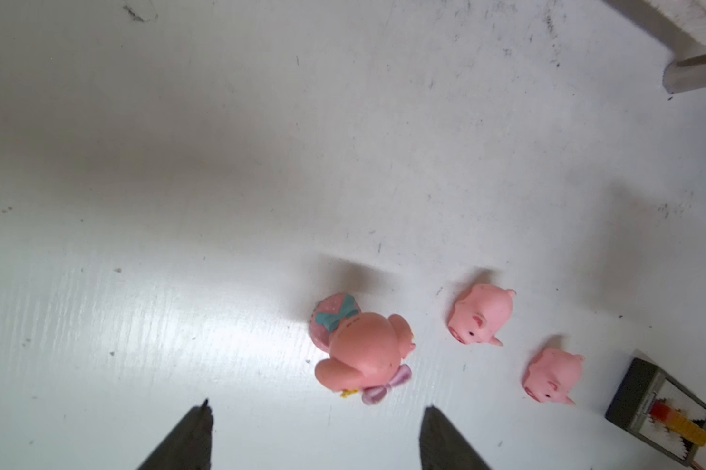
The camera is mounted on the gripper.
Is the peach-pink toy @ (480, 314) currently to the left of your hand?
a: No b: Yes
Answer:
a: No
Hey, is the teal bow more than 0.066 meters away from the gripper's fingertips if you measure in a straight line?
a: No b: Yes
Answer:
b: Yes
